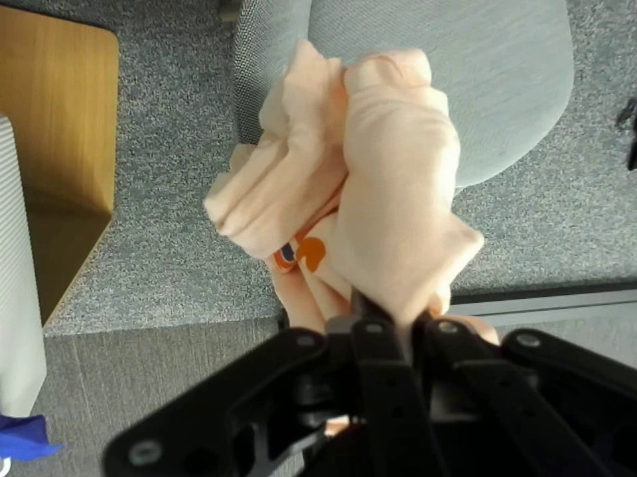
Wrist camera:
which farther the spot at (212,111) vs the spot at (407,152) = The spot at (212,111).
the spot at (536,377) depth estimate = 12 centimetres.
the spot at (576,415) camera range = 11 centimetres.
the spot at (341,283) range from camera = 16 centimetres.
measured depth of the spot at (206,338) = 143 centimetres.
